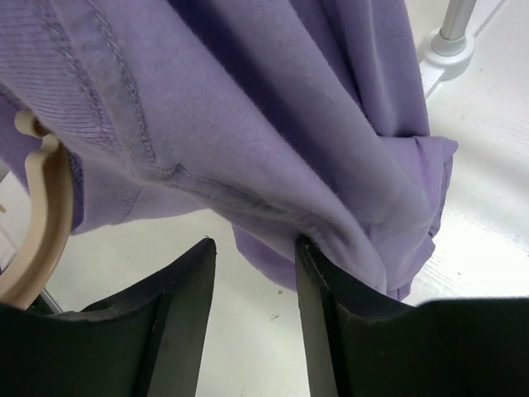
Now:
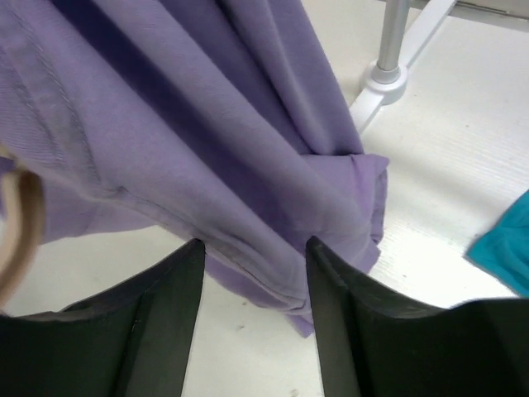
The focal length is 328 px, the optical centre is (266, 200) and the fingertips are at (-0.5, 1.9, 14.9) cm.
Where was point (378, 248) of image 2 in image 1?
[432, 242]
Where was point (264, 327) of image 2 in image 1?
[296, 316]
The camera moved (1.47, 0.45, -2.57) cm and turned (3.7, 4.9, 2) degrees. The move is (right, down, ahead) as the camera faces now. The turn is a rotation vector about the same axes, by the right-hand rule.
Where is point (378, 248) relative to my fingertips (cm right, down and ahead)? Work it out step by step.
Match in image 1: (432, 242)
Lens distortion: small
Without the rotation = (432, 242) rotated by (-3.7, -4.9, -2) degrees = (401, 256)
Disparity in x = 401 − 378 = 23 px
Pixels from centre = 401 − 266 = 135 px
Depth = (focal length × move right − pixels from centre × move ahead) ÷ disparity = (328 × 1.47 − 135 × (-2.57)) ÷ 23 = (482.16 − (-346.95)) ÷ 23 = 829.11 ÷ 23 = 36.0 cm
Right of the camera = (x − centre x) × depth ÷ focal length = (378 − 266) × 36.0 ÷ 328 = 12.3 cm
Down from the camera = (y − centre y) × depth ÷ focal length = (248 − 200) × 36.0 ÷ 328 = 5.3 cm
Offset = (right, down, depth) − fingertips = (12.3, 5.3, 36.0) − (-0.5, 1.9, 14.9) = (12.8, 3.4, 21.1) cm
Is that point where the fingertips would close? no
